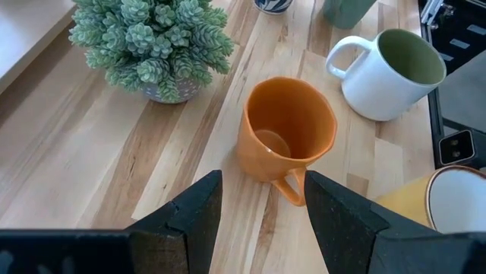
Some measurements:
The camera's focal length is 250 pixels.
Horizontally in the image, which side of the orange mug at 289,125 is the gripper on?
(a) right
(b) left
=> b
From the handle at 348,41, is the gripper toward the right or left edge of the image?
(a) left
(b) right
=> a
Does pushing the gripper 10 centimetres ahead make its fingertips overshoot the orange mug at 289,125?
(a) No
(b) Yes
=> a
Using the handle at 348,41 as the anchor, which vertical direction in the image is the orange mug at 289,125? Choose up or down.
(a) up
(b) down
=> b
